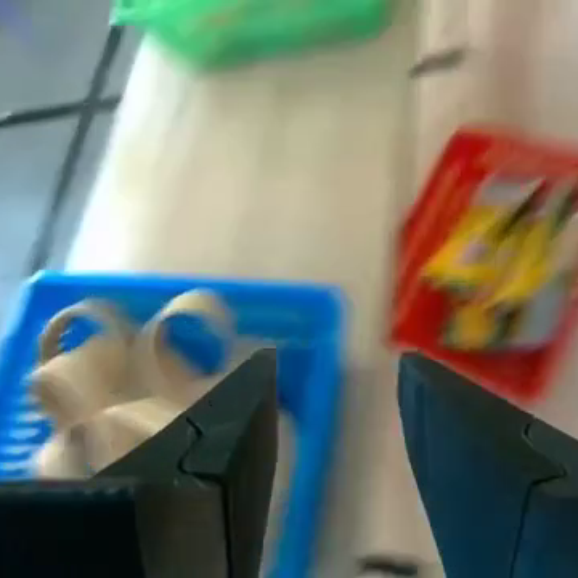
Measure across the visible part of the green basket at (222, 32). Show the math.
Physical size ≈ 22.9 cm
Edge pixels: (148, 33), (378, 33)
Size in the image = 378 - 148 = 230 px
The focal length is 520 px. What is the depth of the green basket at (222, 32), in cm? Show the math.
Distance from the camera = focal length · physical size / size in the image = 520 · 22.9 / 230 = 51.8 cm
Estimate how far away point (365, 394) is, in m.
0.364
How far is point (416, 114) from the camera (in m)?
0.425
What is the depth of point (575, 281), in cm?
30.1
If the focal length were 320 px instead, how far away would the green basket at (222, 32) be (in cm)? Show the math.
Distance from the camera = focal length · physical size / size in the image = 320 · 22.9 / 230 = 31.9 cm
